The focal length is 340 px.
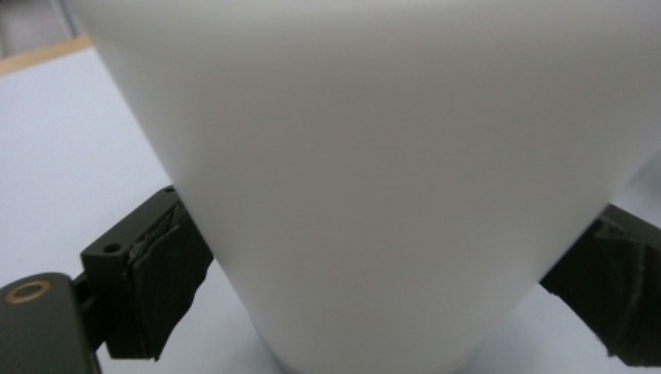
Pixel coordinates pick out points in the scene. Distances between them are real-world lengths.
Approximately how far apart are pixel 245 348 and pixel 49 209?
13.5cm

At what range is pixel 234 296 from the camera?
5.44 inches

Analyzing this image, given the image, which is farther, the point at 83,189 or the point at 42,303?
the point at 83,189

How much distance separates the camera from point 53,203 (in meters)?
0.177

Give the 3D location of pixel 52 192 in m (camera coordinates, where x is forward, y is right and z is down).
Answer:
(0.182, -0.151, 0.003)

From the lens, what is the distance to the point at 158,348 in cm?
7.4

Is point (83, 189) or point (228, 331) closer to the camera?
point (228, 331)

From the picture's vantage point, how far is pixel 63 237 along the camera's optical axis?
163 mm

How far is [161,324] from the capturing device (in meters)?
0.074

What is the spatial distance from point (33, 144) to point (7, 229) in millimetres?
69

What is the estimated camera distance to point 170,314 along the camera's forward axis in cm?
7.6

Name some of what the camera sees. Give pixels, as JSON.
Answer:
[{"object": "cylinder", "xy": [374, 170]}]

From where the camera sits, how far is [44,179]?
189 mm

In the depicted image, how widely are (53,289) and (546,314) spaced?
15.3cm

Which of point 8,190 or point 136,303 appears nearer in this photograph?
point 136,303

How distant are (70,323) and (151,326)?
0.019 m

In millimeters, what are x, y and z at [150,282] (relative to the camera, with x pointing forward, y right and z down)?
(69, -37, 20)

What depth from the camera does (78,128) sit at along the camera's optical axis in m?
0.218
